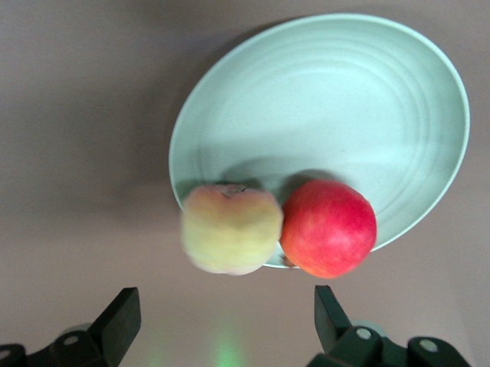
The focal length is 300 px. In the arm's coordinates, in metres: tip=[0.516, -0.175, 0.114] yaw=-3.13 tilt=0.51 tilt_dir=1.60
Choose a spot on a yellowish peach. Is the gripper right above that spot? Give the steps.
Yellowish peach: at (230, 230)
Where the gripper would land: (229, 213)
Error right in the image ~ 0.001 m
Error up in the image ~ -0.007 m
Image right, in the arm's axes = (cos(yaw), sin(yaw)) = (cos(-3.13), sin(-3.13)) = (-1.000, -0.012)
Image up, in the arm's axes = (-sin(yaw), cos(yaw)) = (0.012, -1.000)
Move = error right * image right + error up * image up = 0.001 * (-1.000, -0.012) + (-0.007) * (0.012, -1.000) = (-0.001, 0.007) m
Goal = tip + move = (0.516, -0.175) + (-0.001, 0.007) = (0.515, -0.168) m
Length of the move = sqrt((-0.001)**2 + 0.007**2) = 0.007 m
Lined up (within 0.02 m)? 0.007 < 0.02, so yes
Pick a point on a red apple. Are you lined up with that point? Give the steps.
Red apple: at (328, 228)
Where the gripper would land: (229, 213)
Error right in the image ~ 0.074 m
Error up in the image ~ -0.012 m
Image right, in the arm's axes = (cos(yaw), sin(yaw)) = (cos(-3.13), sin(-3.13)) = (-1.000, -0.012)
Image up, in the arm's axes = (-sin(yaw), cos(yaw)) = (0.012, -1.000)
Move = error right * image right + error up * image up = 0.074 * (-1.000, -0.012) + (-0.012) * (0.012, -1.000) = (-0.074, 0.011) m
Goal = tip + move = (0.516, -0.175) + (-0.074, 0.011) = (0.442, -0.164) m
Length of the move = sqrt((-0.074)**2 + 0.011**2) = 0.075 m
Lined up (within 0.02 m)? 0.075 >= 0.02, so no
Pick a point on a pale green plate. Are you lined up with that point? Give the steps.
Pale green plate: at (328, 99)
Where the gripper would land: (229, 213)
Error right in the image ~ 0.076 m
Error up in the image ~ 0.066 m
Image right, in the arm's axes = (cos(yaw), sin(yaw)) = (cos(-3.13), sin(-3.13)) = (-1.000, -0.012)
Image up, in the arm's axes = (-sin(yaw), cos(yaw)) = (0.012, -1.000)
Move = error right * image right + error up * image up = 0.076 * (-1.000, -0.012) + 0.066 * (0.012, -1.000) = (-0.075, -0.067) m
Goal = tip + move = (0.516, -0.175) + (-0.075, -0.067) = (0.441, -0.242) m
Length of the move = sqrt((-0.075)**2 + (-0.067)**2) = 0.101 m
Lined up (within 0.02 m)? 0.101 >= 0.02, so no
